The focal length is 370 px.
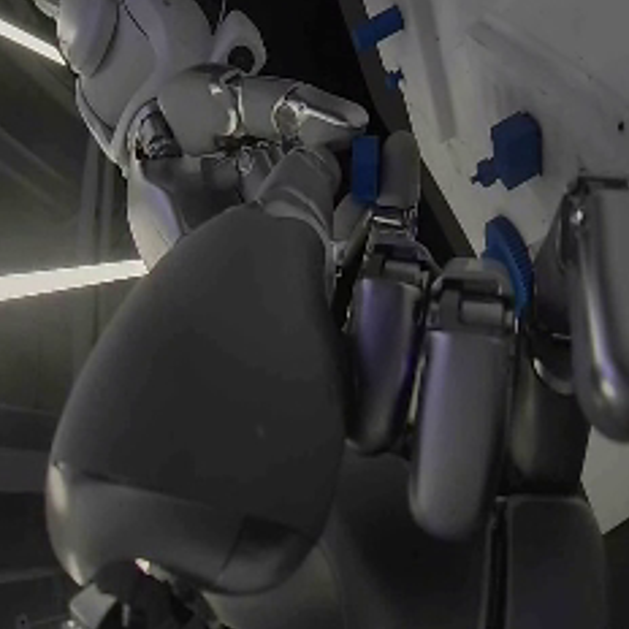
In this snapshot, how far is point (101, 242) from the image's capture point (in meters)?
2.630

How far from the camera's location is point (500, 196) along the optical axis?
0.707 feet

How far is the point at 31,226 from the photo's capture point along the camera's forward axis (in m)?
2.352

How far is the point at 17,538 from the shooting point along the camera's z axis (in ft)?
6.411

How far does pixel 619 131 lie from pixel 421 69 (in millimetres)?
180

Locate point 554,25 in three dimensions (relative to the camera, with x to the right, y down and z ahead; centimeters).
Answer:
(7.6, -6.7, 8.4)

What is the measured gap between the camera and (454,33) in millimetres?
180

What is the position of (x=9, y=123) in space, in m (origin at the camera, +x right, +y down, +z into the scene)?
(-2.433, -1.101, 2.124)

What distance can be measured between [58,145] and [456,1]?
11.138 ft

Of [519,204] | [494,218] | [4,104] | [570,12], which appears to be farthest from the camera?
[4,104]

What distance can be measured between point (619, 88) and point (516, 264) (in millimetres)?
139

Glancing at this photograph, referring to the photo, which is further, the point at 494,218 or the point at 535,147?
the point at 494,218

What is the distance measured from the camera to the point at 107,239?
2.634 m

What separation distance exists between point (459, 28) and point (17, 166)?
3218 mm

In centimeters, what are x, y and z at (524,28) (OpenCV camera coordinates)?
(7.6, -7.7, 10.0)

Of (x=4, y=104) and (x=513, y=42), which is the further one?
(x=4, y=104)

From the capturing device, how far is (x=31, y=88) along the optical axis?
2252 millimetres

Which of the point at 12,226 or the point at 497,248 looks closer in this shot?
the point at 497,248

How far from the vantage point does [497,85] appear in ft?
0.467

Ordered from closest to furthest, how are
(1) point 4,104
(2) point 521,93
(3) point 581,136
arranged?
(3) point 581,136, (2) point 521,93, (1) point 4,104

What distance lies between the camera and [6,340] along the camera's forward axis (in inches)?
84.89

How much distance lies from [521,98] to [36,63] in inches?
138.39

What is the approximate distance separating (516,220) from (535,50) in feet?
0.349
